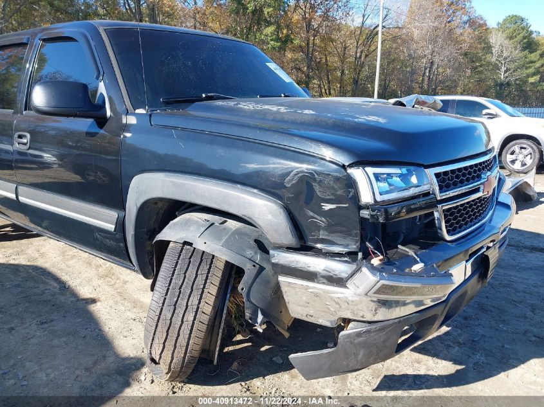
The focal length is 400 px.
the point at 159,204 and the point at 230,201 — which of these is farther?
the point at 159,204

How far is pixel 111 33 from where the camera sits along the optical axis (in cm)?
255

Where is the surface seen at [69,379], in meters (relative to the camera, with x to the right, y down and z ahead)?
(-1.13, 0.99, 2.26)

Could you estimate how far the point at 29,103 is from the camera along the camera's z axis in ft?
9.69

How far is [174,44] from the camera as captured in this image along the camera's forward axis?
9.02 ft

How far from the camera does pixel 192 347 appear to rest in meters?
2.04

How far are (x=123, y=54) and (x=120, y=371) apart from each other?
190 centimetres

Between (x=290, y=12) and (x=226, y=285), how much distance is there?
25261 mm

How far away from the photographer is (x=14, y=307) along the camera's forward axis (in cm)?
302

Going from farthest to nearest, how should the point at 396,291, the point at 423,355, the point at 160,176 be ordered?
the point at 423,355, the point at 160,176, the point at 396,291

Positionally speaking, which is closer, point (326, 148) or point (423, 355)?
point (326, 148)

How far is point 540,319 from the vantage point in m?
2.89

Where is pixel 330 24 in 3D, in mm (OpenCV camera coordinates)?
(3818, -11662, 26219)

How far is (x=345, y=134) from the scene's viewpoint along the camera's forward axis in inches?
70.4

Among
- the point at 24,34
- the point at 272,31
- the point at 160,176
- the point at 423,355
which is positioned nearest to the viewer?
the point at 160,176

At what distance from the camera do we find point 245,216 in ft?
5.91

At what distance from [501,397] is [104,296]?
278cm

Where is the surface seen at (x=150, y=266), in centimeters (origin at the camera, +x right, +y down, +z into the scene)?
(-74, 39, 246)

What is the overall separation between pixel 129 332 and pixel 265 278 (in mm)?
1414

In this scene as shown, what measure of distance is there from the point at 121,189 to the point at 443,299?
1786mm

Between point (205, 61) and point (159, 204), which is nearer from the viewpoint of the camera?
point (159, 204)

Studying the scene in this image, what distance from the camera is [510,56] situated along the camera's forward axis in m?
42.3

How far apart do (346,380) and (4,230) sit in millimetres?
4260
